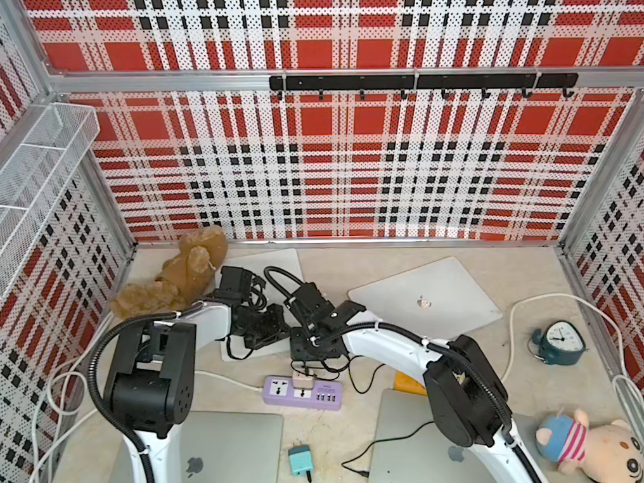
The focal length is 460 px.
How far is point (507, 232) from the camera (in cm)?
126.2
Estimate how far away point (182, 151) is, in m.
1.060
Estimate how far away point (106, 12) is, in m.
0.832
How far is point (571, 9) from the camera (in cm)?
83.3
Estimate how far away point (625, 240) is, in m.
1.052
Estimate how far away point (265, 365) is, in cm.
100.1
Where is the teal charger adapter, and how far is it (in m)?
(301, 461), 0.853 m
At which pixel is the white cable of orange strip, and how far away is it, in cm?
(553, 294), 112.1 cm
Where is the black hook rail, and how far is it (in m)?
(387, 80), 0.897 m
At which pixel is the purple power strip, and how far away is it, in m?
(278, 390), 0.936 m
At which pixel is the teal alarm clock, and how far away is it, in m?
(560, 341), 0.986 m
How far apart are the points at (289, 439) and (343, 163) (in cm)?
63.5
